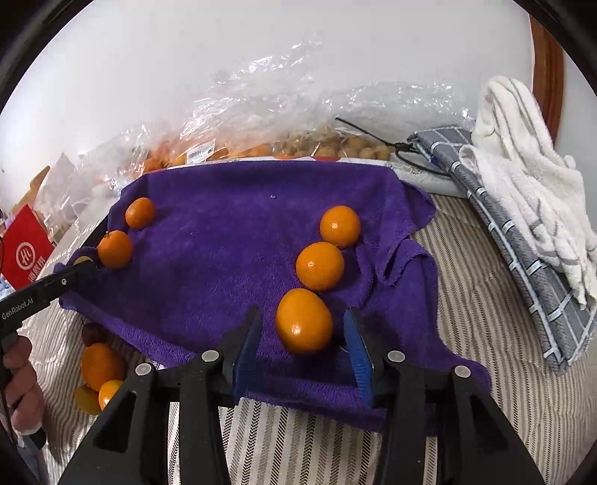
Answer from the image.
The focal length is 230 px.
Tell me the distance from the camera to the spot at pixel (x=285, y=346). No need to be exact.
12 cm

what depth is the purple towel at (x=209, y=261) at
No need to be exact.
18 cm

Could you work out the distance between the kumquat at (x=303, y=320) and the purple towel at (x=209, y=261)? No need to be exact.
11 cm

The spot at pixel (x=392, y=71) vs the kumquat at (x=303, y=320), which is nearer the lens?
the kumquat at (x=303, y=320)

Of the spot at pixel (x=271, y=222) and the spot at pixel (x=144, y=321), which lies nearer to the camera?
the spot at pixel (x=144, y=321)

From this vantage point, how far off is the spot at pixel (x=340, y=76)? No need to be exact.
23 cm

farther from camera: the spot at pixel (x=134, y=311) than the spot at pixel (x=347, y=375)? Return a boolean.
true

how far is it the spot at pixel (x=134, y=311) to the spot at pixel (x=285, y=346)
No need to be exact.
13 cm

